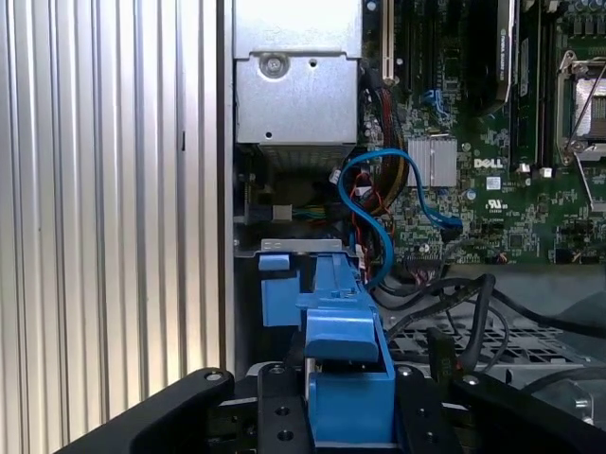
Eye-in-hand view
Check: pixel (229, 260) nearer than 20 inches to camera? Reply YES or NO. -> YES.
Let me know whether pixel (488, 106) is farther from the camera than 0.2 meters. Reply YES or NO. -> YES.
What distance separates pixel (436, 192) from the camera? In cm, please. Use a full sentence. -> Relative to the camera, pixel (436, 192) sits at a depth of 34.0 centimeters.
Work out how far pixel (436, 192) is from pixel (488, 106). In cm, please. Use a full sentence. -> Taking depth into account, pixel (436, 192) and pixel (488, 106) are 8.4 centimeters apart.
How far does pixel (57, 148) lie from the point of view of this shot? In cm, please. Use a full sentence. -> The depth of pixel (57, 148) is 35.0 centimeters.
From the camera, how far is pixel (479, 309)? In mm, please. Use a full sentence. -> Looking through the camera, pixel (479, 309) is about 178 millimeters away.
